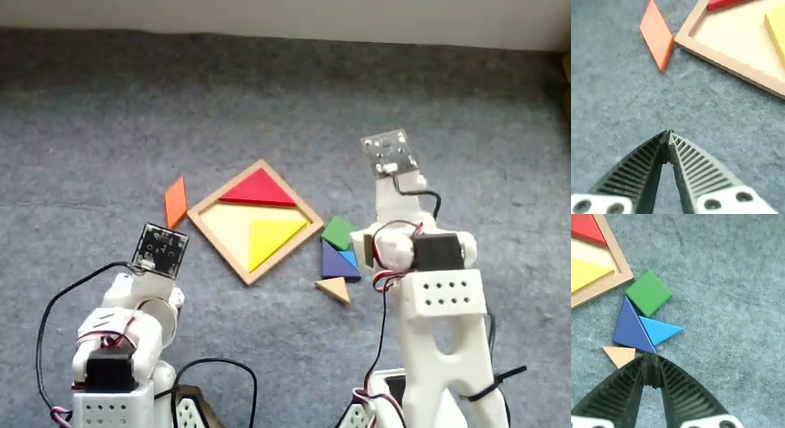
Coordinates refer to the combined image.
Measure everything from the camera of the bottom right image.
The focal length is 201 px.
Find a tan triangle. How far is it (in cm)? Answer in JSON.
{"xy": [619, 355], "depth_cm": 19.7}
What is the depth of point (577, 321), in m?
0.205
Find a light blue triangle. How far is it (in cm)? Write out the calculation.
Location: (659, 330)
Opposite edges: (654, 345), (661, 321)
Apparent span = √((661 - 654)² + (345 - 321)²) = 25 px
Physical span ≈ 2.4 cm
Depth = focal length · physical span / apparent span = 201 · 2.4 / 25 = 19.3 cm
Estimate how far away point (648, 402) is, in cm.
20.6
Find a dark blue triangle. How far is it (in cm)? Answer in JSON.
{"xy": [630, 328], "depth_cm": 19.8}
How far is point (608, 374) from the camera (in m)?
0.204
